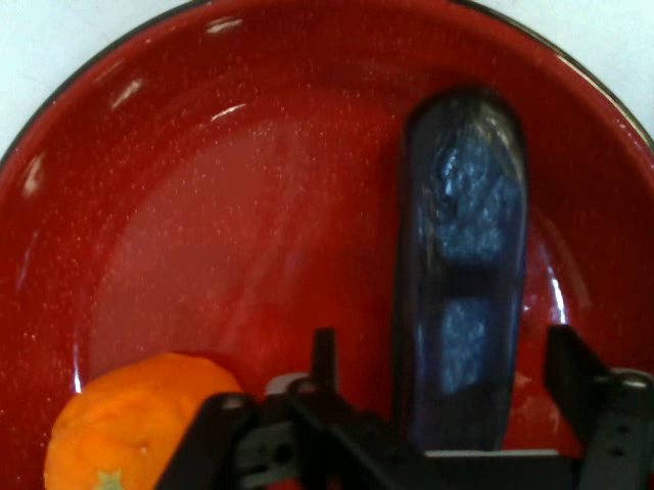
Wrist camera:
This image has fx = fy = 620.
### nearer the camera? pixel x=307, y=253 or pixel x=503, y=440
pixel x=503, y=440

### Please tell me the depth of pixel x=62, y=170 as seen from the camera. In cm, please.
22.0

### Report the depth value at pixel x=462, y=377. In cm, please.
18.6

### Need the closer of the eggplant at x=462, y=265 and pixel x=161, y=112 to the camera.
eggplant at x=462, y=265

